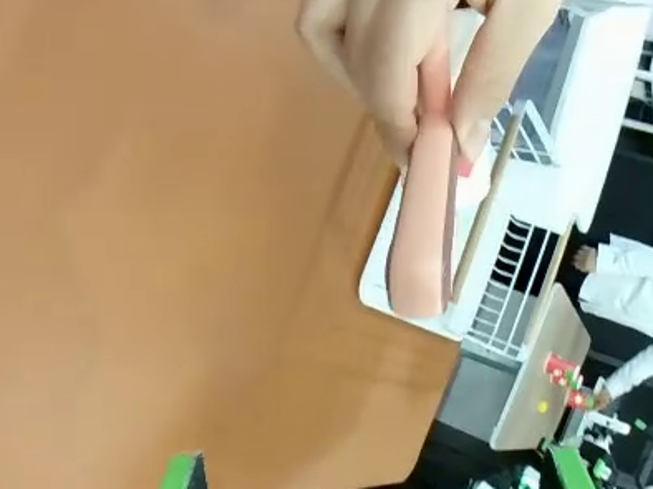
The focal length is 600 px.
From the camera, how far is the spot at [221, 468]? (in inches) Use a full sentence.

In camera coordinates, the spot at [221, 468] has a depth of 24.4 inches.

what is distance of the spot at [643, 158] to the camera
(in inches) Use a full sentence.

In camera coordinates, the spot at [643, 158] has a depth of 190.9 inches.

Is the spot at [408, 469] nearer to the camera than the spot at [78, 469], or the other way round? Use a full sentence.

Between the spot at [78, 469] and the spot at [408, 469], the one that comes first in depth is the spot at [78, 469].

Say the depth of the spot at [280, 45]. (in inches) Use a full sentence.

The spot at [280, 45] is at a depth of 21.2 inches.

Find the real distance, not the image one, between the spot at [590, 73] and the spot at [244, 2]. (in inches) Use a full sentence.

The spot at [590, 73] and the spot at [244, 2] sit about 38.6 inches from each other.

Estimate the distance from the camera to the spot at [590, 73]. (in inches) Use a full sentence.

Measured from the camera, the spot at [590, 73] is 47.4 inches away.

